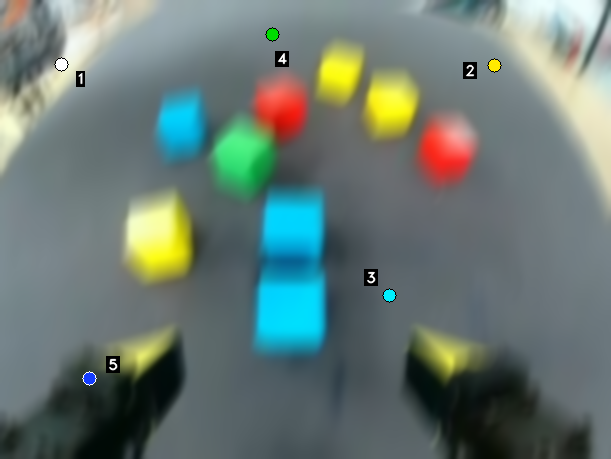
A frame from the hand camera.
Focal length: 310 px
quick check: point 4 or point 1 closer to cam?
Point 4
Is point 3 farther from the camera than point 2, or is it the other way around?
Point 2
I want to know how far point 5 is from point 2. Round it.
51 cm
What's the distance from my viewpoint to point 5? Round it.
6 cm
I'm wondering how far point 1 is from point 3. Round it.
334 cm
